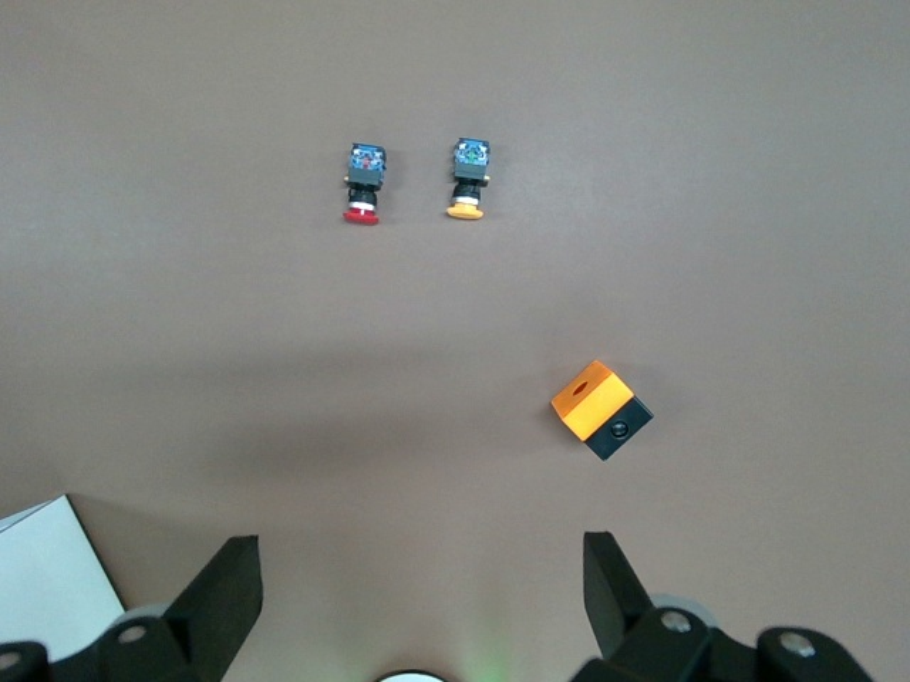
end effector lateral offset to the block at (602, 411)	right: 16.2 centimeters
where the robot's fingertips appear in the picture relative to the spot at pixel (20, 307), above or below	below
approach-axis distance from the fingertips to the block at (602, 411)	39.4 centimeters
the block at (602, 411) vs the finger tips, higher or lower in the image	higher
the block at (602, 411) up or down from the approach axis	down
